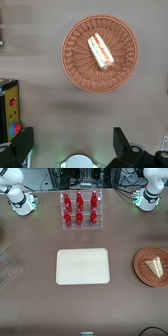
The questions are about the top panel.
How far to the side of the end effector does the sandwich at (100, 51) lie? 0.071 m to the right
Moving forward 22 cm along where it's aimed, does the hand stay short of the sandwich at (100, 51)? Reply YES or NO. YES
